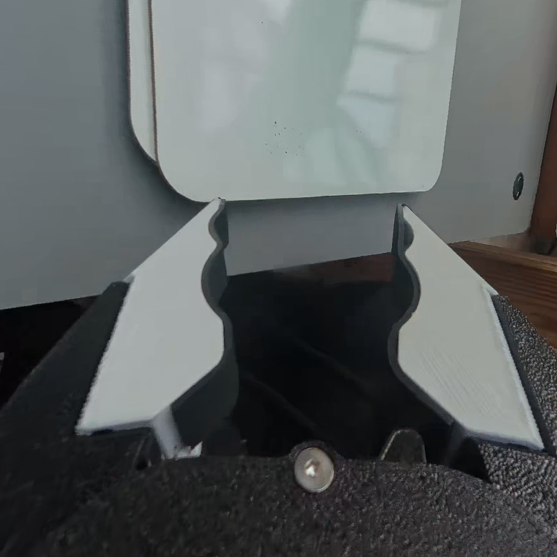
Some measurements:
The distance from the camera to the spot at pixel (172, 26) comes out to 13.7 centimeters.
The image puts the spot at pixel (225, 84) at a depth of 15.6 centimeters.
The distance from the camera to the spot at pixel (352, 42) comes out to 19.1 centimeters.
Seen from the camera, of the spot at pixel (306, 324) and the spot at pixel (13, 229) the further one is the spot at pixel (306, 324).
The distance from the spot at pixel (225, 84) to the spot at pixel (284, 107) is 3.5 centimeters.
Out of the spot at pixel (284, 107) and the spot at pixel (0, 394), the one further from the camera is the spot at pixel (0, 394).
